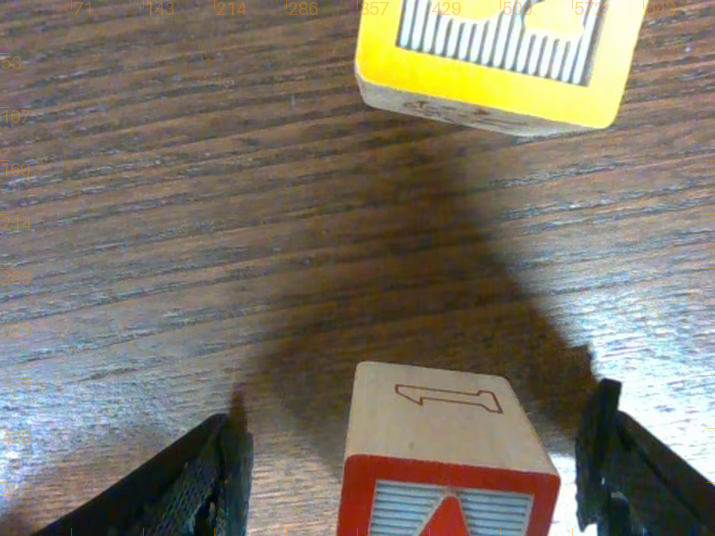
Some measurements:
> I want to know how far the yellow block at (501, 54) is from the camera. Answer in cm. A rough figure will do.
5 centimeters
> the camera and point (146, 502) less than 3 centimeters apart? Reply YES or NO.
NO
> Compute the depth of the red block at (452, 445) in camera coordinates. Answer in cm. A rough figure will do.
7 centimeters
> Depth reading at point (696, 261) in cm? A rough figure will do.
9 centimeters
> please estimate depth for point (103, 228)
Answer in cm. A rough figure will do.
9 centimeters
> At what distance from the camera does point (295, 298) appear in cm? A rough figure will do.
9 centimeters
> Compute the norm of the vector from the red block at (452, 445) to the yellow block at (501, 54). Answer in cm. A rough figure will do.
5 centimeters
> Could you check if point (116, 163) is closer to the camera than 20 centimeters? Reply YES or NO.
YES
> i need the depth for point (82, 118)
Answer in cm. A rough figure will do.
8 centimeters
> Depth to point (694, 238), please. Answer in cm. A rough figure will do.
8 centimeters
